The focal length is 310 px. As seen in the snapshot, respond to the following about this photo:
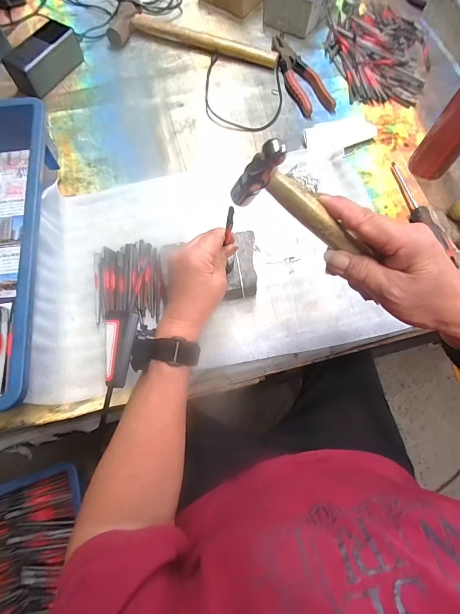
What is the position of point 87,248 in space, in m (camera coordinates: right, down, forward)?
(-0.204, -0.084, 0.440)

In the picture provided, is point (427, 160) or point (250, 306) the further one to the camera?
point (427, 160)

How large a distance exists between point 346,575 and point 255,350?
9.12 inches

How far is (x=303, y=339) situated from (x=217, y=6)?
2.362 feet

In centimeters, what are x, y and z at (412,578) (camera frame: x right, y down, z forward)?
(10.4, 15.5, 17.6)

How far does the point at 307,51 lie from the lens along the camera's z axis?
2.028 ft

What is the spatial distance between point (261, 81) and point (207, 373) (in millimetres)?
544

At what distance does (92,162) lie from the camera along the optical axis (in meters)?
0.503

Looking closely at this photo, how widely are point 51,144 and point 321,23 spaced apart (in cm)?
57.7

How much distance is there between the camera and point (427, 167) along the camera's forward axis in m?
0.491

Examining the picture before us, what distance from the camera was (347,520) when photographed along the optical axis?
0.751 feet

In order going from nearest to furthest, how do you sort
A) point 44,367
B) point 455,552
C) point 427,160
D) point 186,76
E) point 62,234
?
point 455,552
point 44,367
point 62,234
point 427,160
point 186,76

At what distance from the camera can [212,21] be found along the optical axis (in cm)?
64.0

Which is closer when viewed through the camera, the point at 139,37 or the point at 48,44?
the point at 48,44

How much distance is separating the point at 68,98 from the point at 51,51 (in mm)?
72

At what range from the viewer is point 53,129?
518 millimetres

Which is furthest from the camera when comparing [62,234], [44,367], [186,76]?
[186,76]

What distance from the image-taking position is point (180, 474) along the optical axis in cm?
27.8

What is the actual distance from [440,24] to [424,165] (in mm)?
396

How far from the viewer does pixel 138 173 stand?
1.626ft

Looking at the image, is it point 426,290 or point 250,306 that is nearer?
point 426,290

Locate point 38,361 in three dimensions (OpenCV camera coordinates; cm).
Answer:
(-22.0, 6.2, 35.5)

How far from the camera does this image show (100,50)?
1.925 feet
